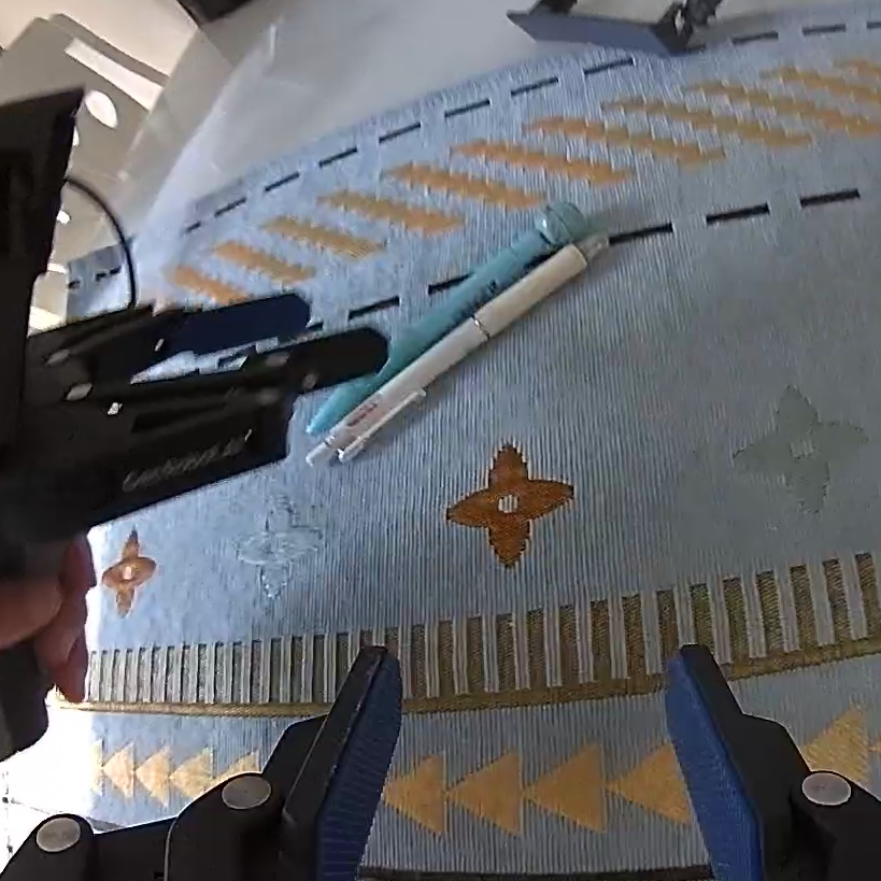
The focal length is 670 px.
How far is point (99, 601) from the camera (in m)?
0.284
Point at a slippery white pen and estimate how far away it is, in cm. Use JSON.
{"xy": [565, 266], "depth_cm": 24.6}
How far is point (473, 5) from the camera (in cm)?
36.4
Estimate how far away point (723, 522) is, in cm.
20.2
